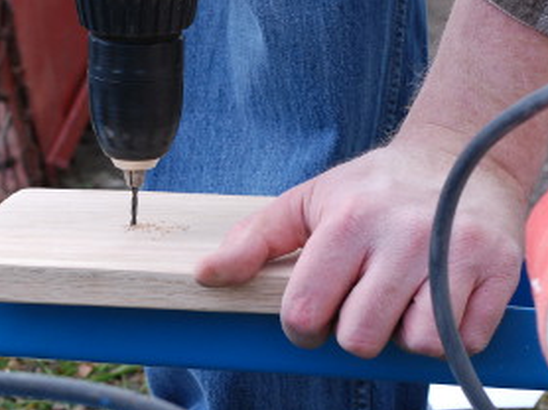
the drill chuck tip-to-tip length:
6.8 cm
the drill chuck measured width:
4.8 cm
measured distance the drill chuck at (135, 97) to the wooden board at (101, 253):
8.4 cm
